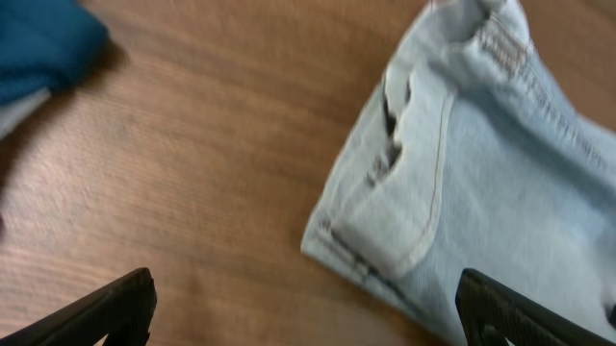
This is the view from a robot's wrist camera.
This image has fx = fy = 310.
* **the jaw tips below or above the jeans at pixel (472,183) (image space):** Below
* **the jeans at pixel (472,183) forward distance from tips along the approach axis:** 10.3 cm
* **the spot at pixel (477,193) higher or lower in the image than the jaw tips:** Higher
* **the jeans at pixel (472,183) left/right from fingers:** Right 10.3 cm
